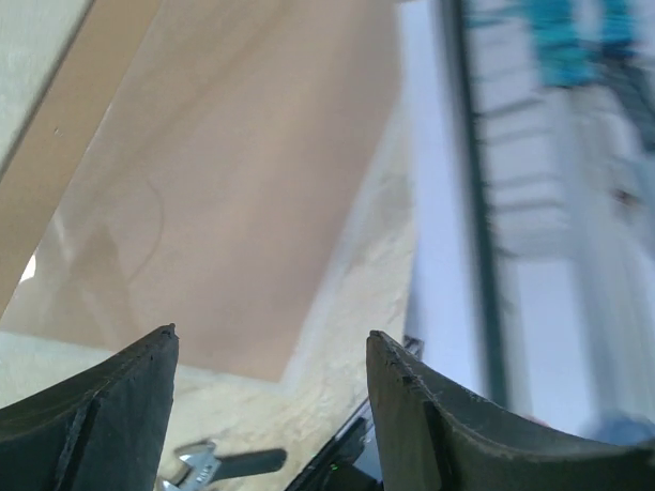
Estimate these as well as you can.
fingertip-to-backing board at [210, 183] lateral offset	left: 5 cm
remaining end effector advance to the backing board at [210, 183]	16 cm
